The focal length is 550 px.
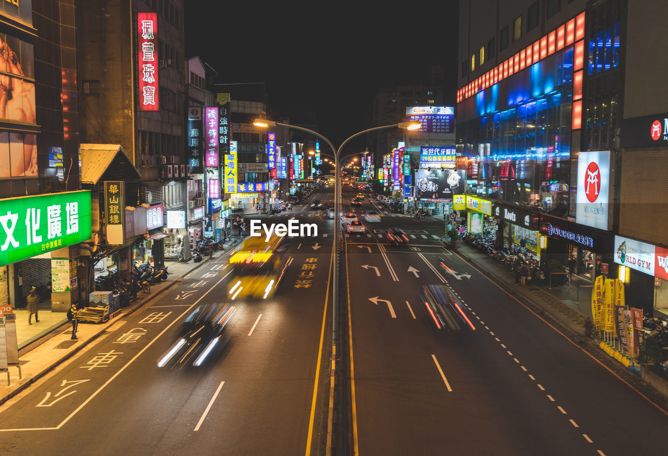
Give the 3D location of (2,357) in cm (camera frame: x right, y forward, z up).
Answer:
(-1054, 1758, -410)

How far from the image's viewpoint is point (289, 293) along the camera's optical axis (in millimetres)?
31469

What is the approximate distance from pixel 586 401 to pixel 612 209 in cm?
1138

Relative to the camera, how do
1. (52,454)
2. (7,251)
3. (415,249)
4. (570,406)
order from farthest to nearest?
(415,249), (7,251), (570,406), (52,454)

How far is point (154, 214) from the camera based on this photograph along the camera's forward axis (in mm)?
33688

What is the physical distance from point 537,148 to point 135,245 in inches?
1086

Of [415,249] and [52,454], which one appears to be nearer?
[52,454]

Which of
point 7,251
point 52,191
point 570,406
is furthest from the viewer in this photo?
point 52,191

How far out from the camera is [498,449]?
12.9 metres

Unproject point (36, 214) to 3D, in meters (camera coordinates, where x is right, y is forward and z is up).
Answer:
(-11.80, 21.92, 0.54)

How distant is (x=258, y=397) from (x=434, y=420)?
5.16 metres

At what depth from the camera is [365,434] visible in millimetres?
13844

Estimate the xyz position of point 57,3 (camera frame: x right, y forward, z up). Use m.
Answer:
(-12.35, 24.67, 9.99)

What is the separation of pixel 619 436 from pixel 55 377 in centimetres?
1688

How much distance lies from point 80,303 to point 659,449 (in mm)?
24602

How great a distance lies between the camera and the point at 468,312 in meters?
26.8

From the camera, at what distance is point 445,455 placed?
1261 cm

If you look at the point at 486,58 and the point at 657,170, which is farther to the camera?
the point at 486,58

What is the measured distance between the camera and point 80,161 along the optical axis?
1043 inches

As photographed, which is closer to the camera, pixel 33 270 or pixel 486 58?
pixel 33 270

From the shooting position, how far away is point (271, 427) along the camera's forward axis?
46.9 ft

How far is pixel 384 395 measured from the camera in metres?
16.4

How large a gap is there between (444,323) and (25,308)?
65.9ft
